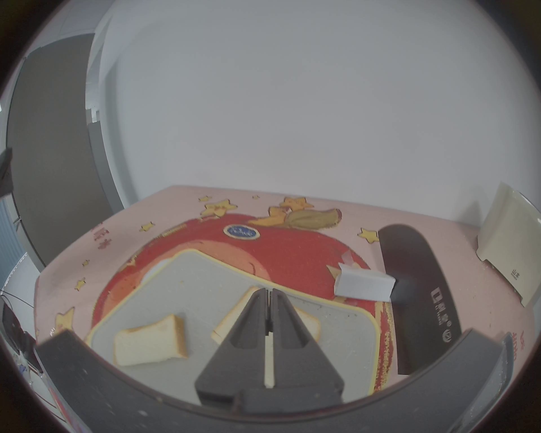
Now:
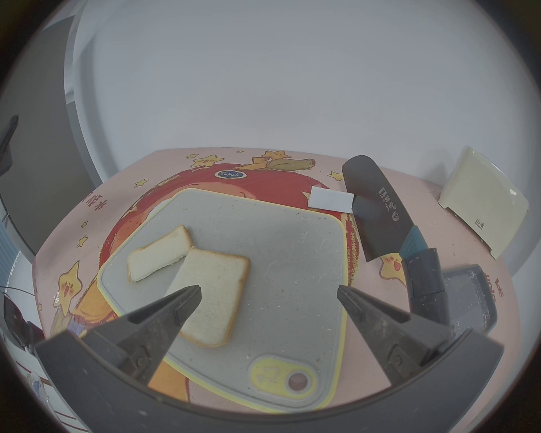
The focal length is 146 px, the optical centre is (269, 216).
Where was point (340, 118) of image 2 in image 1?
[369, 160]
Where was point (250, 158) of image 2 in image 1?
[266, 207]
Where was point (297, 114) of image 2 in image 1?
[320, 157]
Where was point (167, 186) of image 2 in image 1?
[170, 238]
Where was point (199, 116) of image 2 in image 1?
[213, 155]
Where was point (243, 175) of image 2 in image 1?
[256, 234]
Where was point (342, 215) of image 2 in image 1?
[377, 304]
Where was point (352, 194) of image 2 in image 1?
[392, 280]
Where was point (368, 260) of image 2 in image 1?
[400, 371]
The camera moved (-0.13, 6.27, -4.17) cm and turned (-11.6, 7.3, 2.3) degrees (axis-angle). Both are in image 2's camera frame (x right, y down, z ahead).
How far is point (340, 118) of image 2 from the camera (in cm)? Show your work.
In image 1: (369, 160)
Lens distortion: too large to triangulate
Estimated depth ≈ 30.1 cm
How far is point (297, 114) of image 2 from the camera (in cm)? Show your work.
In image 1: (320, 157)
Lens distortion: too large to triangulate
Estimated depth ≈ 32.2 cm
